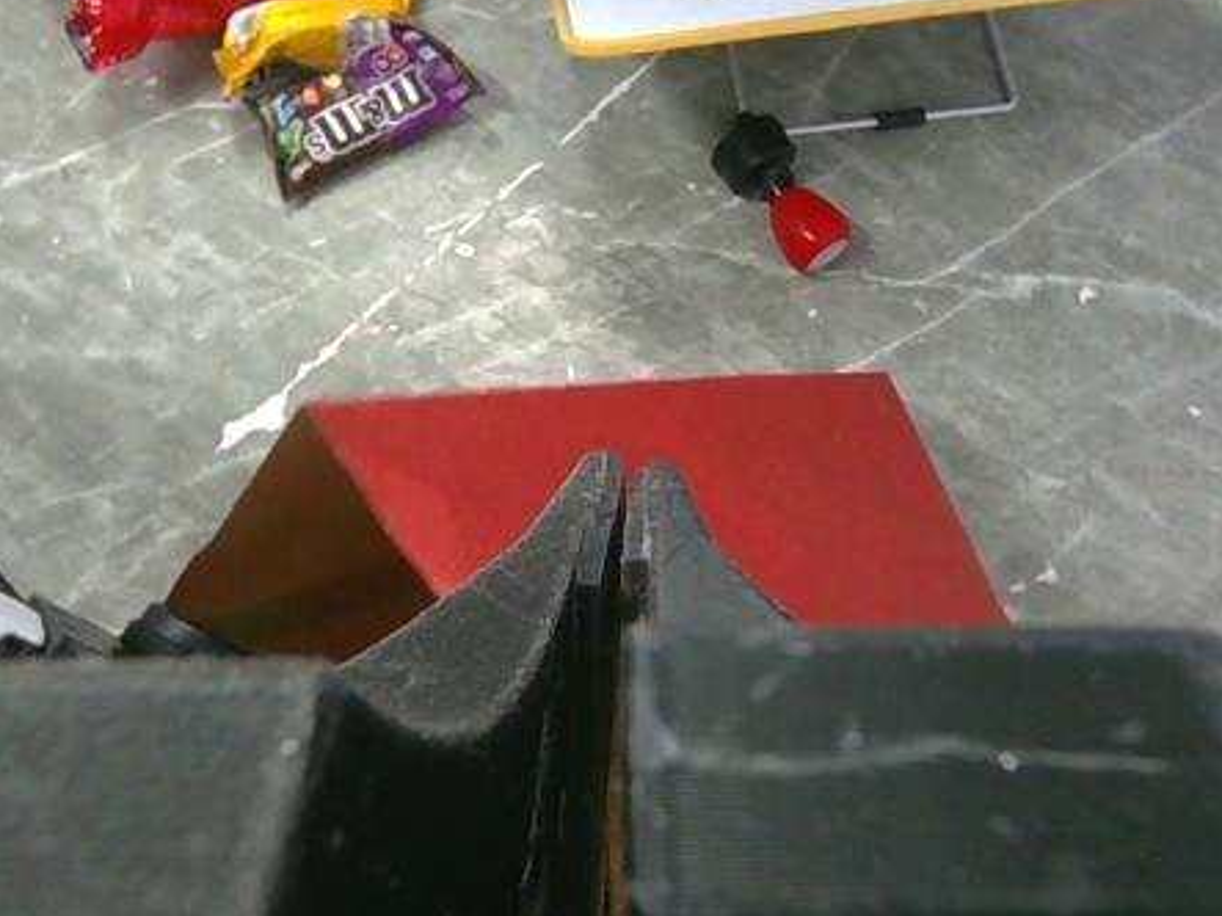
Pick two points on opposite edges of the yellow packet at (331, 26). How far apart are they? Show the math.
Physical span ≈ 10.4 cm
Edge pixels: (213, 56), (409, 8)
Span in the image = √((409 − 213)² + (56 − 8)²) = 202 px
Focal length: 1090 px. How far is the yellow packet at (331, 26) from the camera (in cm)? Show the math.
Distance from the camera = focal length × physical span / span in the image = 1090 × 10.4 / 202 = 56.1 cm
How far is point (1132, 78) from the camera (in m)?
0.60
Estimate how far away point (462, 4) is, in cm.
61.0
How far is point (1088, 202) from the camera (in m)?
0.57
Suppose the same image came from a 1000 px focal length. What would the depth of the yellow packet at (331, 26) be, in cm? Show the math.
Distance from the camera = focal length × physical span / span in the image = 1000 × 10.4 / 202 = 51.5 cm
